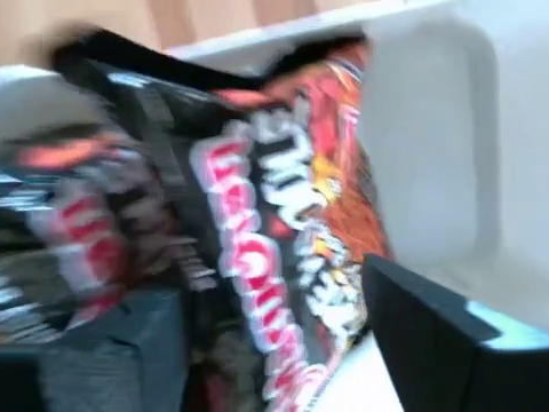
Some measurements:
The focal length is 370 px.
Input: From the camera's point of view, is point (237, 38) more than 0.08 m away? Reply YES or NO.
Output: YES
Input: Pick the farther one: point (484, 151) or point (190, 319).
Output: Point (484, 151)
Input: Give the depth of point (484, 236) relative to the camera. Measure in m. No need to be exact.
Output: About 0.20 m
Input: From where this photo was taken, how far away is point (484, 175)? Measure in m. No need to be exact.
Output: About 0.19 m
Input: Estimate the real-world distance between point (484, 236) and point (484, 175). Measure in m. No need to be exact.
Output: About 0.03 m
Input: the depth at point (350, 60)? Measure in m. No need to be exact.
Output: About 0.11 m
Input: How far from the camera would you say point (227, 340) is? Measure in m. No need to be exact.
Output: About 0.09 m
